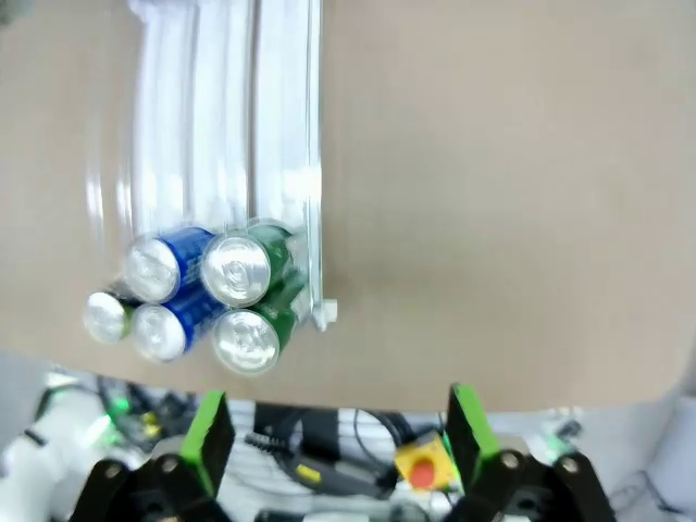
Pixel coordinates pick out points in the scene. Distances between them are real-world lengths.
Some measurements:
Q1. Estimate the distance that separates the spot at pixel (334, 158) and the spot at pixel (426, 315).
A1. That's roughly 185 mm.

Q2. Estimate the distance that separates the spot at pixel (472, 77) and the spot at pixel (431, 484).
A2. That's roughly 512 mm.

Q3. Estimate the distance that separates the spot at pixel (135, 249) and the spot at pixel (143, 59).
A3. That's roughly 261 mm.

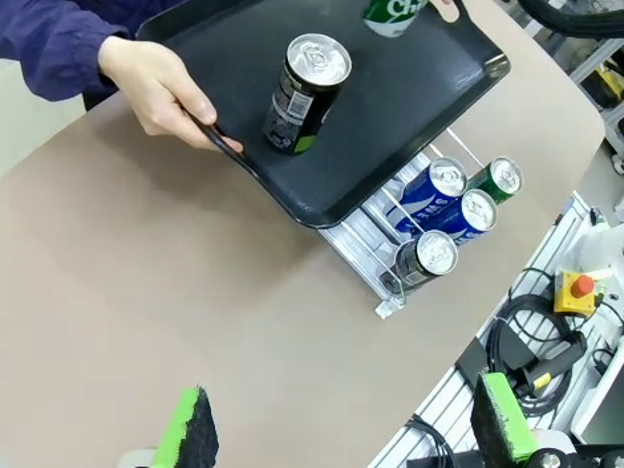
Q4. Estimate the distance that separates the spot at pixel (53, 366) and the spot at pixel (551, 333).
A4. That's roughly 861 mm.

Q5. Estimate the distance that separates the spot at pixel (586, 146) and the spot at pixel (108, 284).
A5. That's roughly 889 mm.

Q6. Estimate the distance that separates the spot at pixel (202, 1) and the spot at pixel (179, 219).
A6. That's roughly 269 mm.

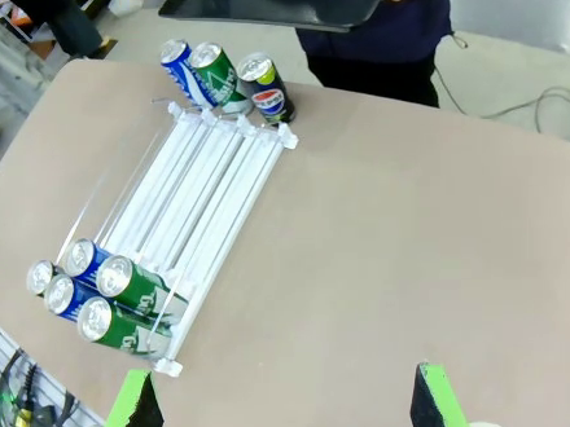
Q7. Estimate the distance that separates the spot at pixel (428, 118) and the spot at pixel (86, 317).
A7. That's roughly 513 mm.

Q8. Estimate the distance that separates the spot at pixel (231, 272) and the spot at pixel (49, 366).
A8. That's roughly 355 mm.

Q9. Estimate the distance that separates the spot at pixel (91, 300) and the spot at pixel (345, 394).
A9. That's roughly 313 mm.

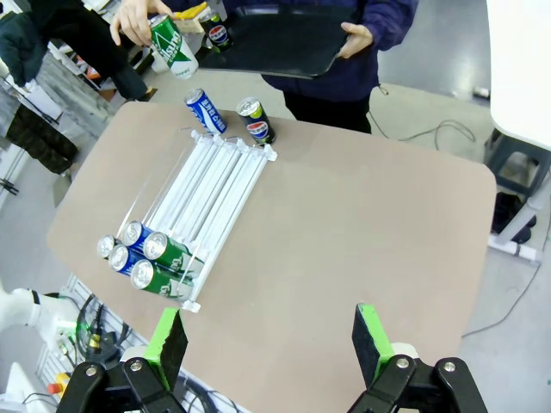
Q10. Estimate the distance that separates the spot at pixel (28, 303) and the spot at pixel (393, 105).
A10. That's roughly 1973 mm.

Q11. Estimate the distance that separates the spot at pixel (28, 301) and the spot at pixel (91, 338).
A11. That's roughly 229 mm.

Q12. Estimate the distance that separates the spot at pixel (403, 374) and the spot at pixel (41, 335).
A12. That's roughly 1091 mm.

